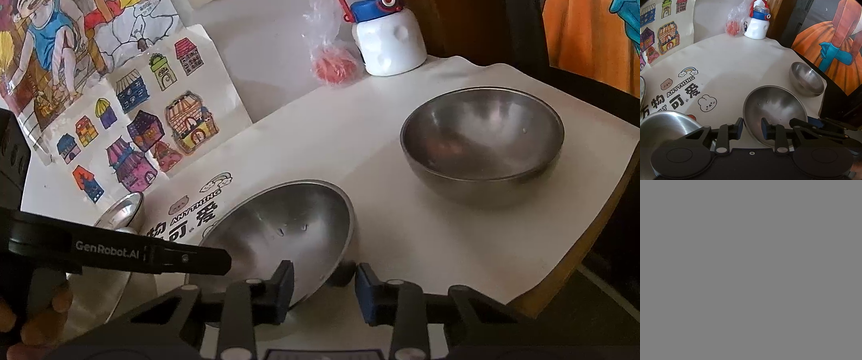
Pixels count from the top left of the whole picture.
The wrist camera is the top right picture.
| 3D distance between the bottle @ <757, 23> and the desk @ <726, 58> | 21.5 centimetres |
| larger camera distance the spot at <737, 141> or the desk @ <726, 58> | the desk @ <726, 58> |
| the big bowl @ <773, 111> → the small bowl @ <806, 79> length | 18.7 centimetres |
| the bottle @ <757, 23> depth from viewpoint | 35.2 centimetres |
| the spot at <772, 87> distance from the spot at <824, 133> | 12.7 centimetres |
| the big bowl @ <773, 111> depth | 20.1 centimetres |
| range to the small bowl @ <806, 79> | 30.0 centimetres |
| depth reading for the spot at <824, 133> | 11.5 centimetres |
